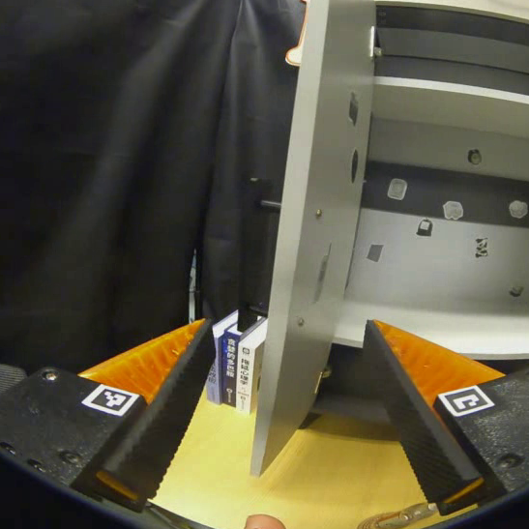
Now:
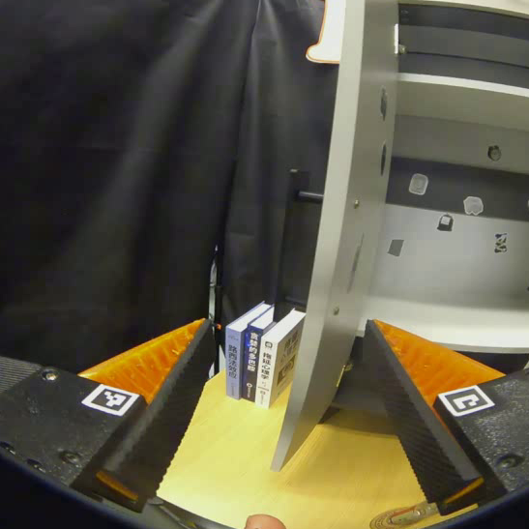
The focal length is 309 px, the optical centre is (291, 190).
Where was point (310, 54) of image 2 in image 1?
[289, 57]
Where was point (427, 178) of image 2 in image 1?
[406, 183]
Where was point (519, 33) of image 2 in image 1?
[501, 35]
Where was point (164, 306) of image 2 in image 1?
[144, 311]
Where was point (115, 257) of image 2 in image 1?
[92, 263]
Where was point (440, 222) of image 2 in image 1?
[419, 227]
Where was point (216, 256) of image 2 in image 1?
[194, 262]
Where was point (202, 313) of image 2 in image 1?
[182, 319]
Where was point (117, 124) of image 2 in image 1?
[93, 128]
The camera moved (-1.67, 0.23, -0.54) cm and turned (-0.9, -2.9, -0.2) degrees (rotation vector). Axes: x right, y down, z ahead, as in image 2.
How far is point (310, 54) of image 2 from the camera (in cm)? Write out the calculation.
In image 1: (289, 57)
Lens distortion: too large to triangulate
Estimated depth ≈ 77.2 cm
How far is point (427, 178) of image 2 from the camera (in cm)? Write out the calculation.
In image 1: (406, 183)
Lens distortion: too large to triangulate
Estimated depth ≈ 64.6 cm
